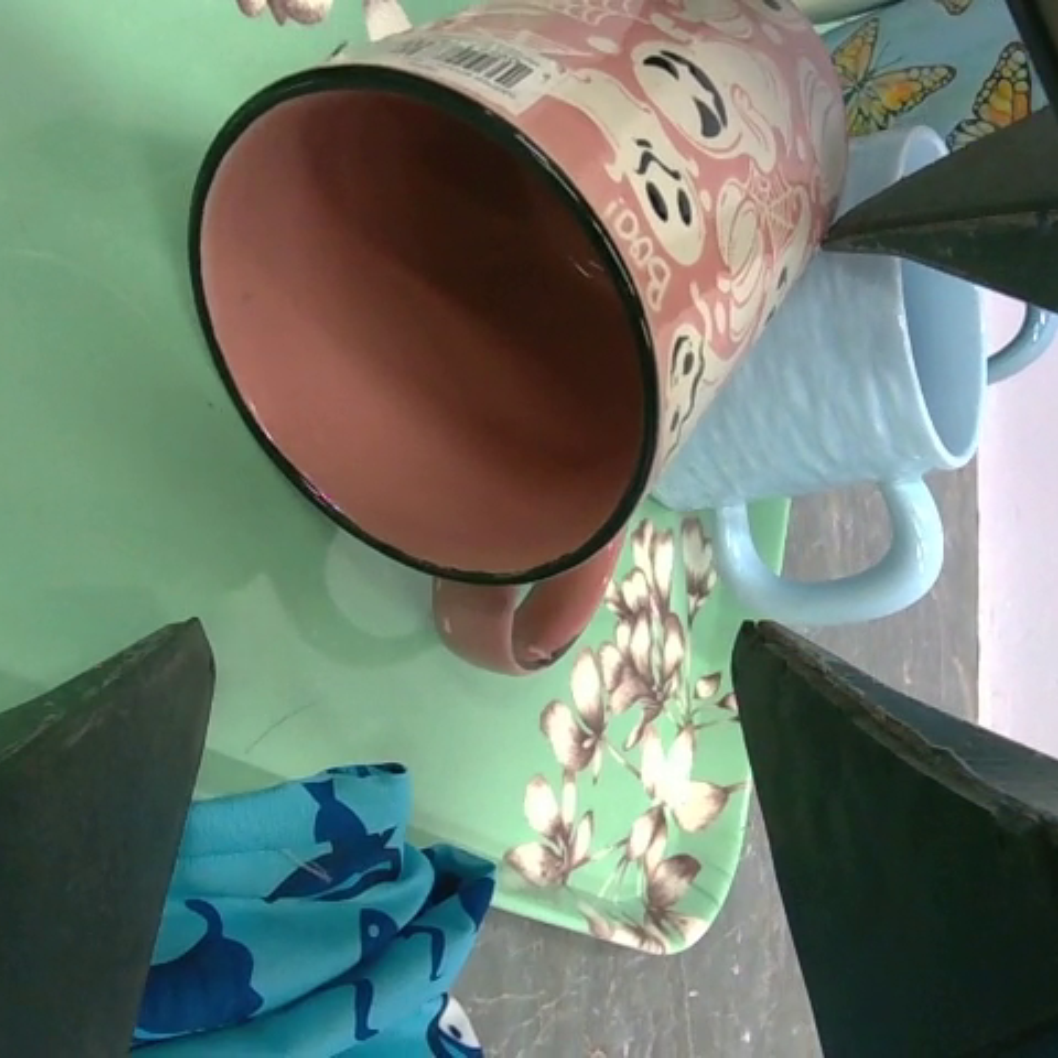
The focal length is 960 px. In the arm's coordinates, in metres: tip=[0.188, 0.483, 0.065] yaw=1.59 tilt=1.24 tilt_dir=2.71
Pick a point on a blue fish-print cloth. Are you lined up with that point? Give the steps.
Blue fish-print cloth: at (318, 920)
Going straight down, the gripper lands at: (262, 641)
Gap right in the image: about -0.009 m (measured in the arm's xy plane; from this camera angle, the point appears right of the landing spot)
Gap up in the image: about -0.045 m
Image right, in the arm's axes = (cos(yaw), sin(yaw)) = (cos(1.59), sin(1.59)) = (-0.019, 1.000)
Image up, in the arm's axes = (-sin(yaw), cos(yaw)) = (-1.000, -0.019)
Move = gap right * image right + gap up * image up = -0.009 * (-0.019, 1.000) + (-0.045) * (-1.000, -0.019) = (0.045, -0.008) m
Goal = tip + move = (0.188, 0.483) + (0.045, -0.008) = (0.233, 0.475) m
Distance to move = sqrt(0.045^2 + (-0.008)^2) = 0.046 m
Lined up (within 0.02 m)? 0.046 >= 0.02, so no
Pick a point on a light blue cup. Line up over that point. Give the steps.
Light blue cup: at (845, 408)
Going straight down, the gripper lands at: (262, 641)
Gap right in the image: about 0.117 m
Gap up in the image: about 0.058 m
Image right, in the arm's axes = (cos(yaw), sin(yaw)) = (cos(1.59), sin(1.59)) = (-0.019, 1.000)
Image up, in the arm's axes = (-sin(yaw), cos(yaw)) = (-1.000, -0.019)
Move = gap right * image right + gap up * image up = 0.117 * (-0.019, 1.000) + 0.058 * (-1.000, -0.019) = (-0.060, 0.116) m
Goal = tip + move = (0.188, 0.483) + (-0.060, 0.116) = (0.128, 0.599) m
Distance to move = sqrt((-0.060)^2 + 0.116^2) = 0.131 m
Lined up before the move (within 0.02 m)? 0.131 >= 0.02, so no
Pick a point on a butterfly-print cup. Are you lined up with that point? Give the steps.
Butterfly-print cup: at (929, 56)
Going straight down, the gripper lands at: (262, 641)
Gap right in the image: about 0.162 m
Gap up in the image: about 0.171 m
Image right, in the arm's axes = (cos(yaw), sin(yaw)) = (cos(1.59), sin(1.59)) = (-0.019, 1.000)
Image up, in the arm's axes = (-sin(yaw), cos(yaw)) = (-1.000, -0.019)
Move = gap right * image right + gap up * image up = 0.162 * (-0.019, 1.000) + 0.171 * (-1.000, -0.019) = (-0.174, 0.159) m
Goal = tip + move = (0.188, 0.483) + (-0.174, 0.159) = (0.014, 0.642) m
Distance to move = sqrt((-0.174)^2 + 0.159^2) = 0.236 m
Lined up (within 0.02 m)? 0.236 >= 0.02, so no
